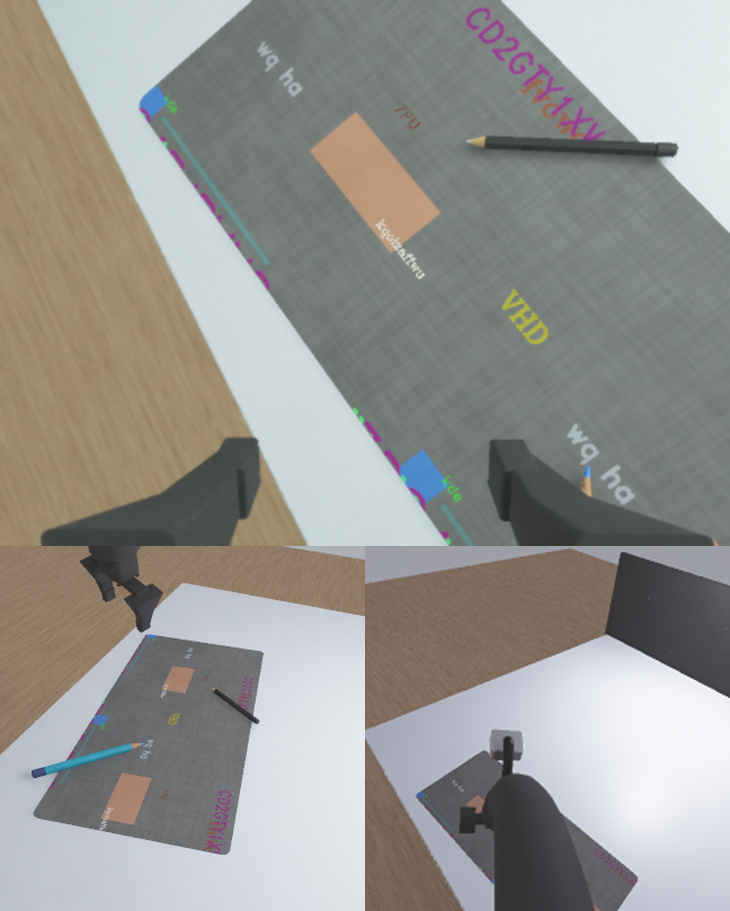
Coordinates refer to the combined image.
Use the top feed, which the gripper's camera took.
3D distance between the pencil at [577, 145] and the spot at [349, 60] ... 139 millimeters
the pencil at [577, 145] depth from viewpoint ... 273 millimeters
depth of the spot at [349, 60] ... 313 millimeters
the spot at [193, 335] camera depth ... 1326 millimeters
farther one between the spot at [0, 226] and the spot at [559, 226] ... the spot at [0, 226]
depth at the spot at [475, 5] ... 301 millimeters
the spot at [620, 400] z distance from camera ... 262 millimeters
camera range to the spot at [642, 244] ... 268 millimeters
